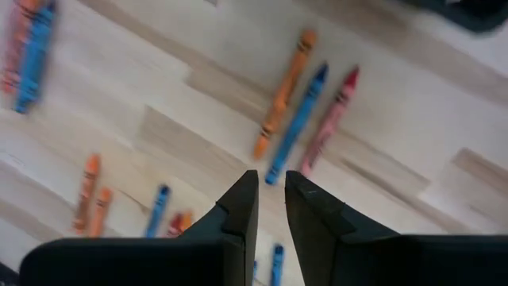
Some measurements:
<question>Suppose the image is mirrored top-to-bottom; is the longer blue crayon at (314, 90) then positioned higher in it than the orange crayon at (307, 39)?</question>
<answer>yes</answer>
<question>Which has less clearance from the photo's top edge, the longer blue crayon at (314, 90) or the orange crayon at (307, 39)?</question>
<answer>the orange crayon</answer>
